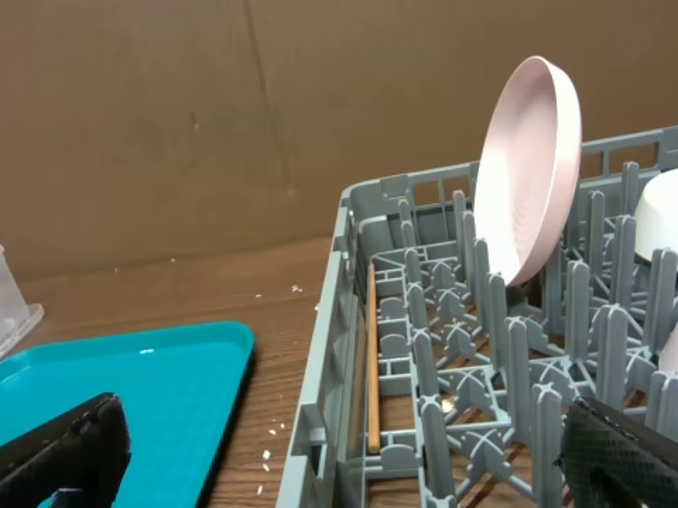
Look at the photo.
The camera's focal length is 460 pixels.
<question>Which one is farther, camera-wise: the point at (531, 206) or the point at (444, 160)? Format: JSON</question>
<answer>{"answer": "point at (444, 160)"}</answer>
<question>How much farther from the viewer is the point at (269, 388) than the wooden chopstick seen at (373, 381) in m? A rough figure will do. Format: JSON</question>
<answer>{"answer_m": 0.06}</answer>
